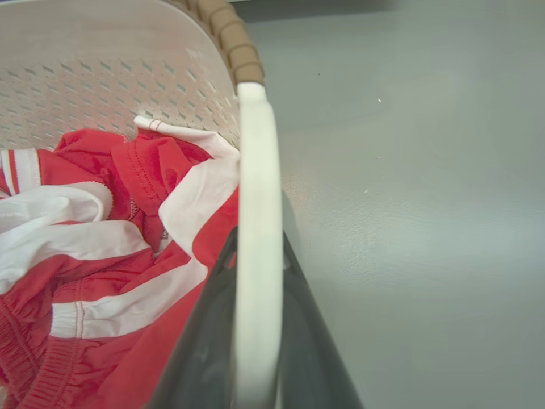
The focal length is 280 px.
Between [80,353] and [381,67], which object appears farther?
[381,67]

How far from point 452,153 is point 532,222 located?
0.069m

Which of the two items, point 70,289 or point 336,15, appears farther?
point 336,15

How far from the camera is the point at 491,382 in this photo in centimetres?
16.4

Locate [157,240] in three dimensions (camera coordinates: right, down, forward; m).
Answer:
(-0.081, 0.026, 0.193)

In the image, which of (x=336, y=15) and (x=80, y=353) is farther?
(x=336, y=15)

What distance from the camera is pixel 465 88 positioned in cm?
20.4

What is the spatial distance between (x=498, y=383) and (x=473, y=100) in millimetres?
191

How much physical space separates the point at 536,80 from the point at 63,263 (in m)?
0.336

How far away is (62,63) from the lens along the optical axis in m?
0.170

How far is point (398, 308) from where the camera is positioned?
0.599 feet

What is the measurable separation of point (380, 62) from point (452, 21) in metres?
0.062

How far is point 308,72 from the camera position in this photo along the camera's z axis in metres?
0.225

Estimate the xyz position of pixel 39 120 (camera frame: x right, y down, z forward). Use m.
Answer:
(-0.171, -0.062, 0.202)

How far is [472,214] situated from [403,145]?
0.218 feet

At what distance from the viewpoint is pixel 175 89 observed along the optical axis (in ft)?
0.576

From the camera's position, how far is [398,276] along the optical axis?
18.7cm

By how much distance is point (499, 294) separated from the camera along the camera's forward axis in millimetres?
175

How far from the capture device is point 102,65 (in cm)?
17.1

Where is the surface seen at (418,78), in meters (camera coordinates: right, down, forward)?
(0.107, -0.093, 0.211)

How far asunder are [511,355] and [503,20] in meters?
0.239
